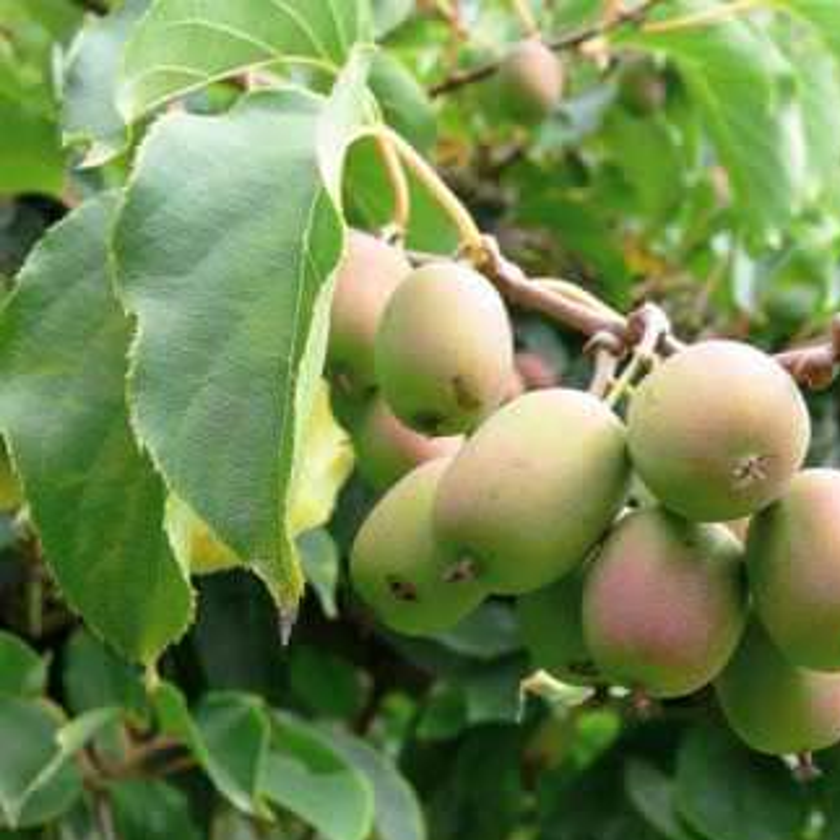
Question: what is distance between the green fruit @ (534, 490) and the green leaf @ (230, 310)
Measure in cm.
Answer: about 4.4 centimetres

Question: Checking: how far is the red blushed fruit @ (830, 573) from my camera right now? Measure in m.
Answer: about 0.322 metres

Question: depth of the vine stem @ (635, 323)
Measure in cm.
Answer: about 35.5 centimetres

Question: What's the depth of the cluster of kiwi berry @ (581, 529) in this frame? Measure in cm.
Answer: about 32.9 centimetres

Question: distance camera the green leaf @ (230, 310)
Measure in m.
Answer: about 0.313 metres

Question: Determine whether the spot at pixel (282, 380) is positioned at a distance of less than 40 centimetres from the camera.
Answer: yes

